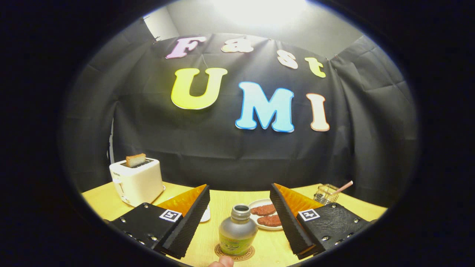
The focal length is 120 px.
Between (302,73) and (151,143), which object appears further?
(302,73)

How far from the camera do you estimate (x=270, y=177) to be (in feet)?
2.02

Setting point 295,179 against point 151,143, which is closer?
point 151,143

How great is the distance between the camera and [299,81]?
0.68m

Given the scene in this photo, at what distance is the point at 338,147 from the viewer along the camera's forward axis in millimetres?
701

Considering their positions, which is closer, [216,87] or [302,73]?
[216,87]

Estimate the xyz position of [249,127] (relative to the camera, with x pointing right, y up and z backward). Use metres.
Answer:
(0.040, 0.063, -0.611)

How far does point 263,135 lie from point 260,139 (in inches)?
1.11

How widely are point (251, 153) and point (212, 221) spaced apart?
41.2cm

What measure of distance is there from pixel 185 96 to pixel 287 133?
1.988 ft

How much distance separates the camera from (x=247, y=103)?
0.62m

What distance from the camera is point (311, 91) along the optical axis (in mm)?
690

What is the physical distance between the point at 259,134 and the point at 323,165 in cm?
52.1

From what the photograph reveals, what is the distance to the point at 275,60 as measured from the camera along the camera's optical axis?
668 mm

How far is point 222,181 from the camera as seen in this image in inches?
23.08

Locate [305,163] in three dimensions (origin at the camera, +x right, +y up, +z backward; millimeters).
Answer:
(389, -169, -653)

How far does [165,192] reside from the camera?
40.4cm

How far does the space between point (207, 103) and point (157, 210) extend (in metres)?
0.60

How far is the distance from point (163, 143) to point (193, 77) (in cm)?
45.9

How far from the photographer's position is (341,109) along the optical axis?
0.71 metres

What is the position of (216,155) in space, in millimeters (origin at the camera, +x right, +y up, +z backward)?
(-124, -96, -588)
